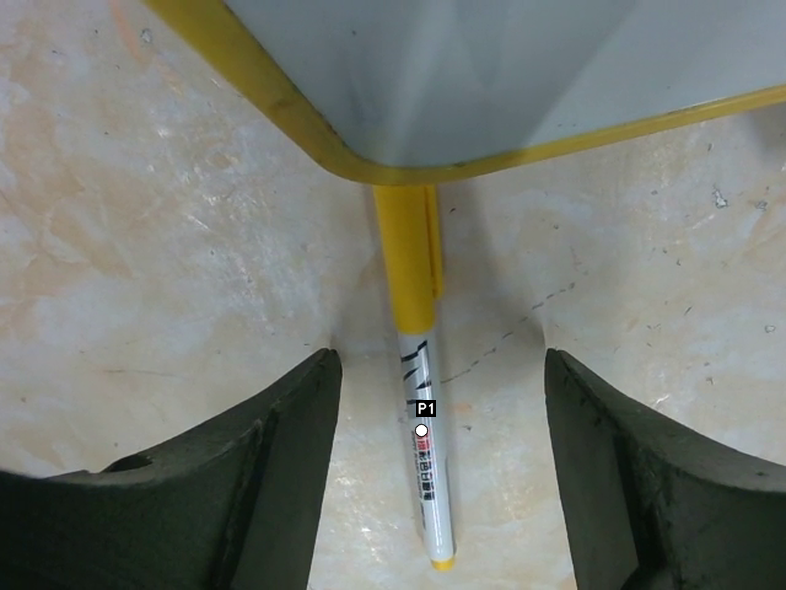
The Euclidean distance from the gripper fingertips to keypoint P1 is 2.2 centimeters.
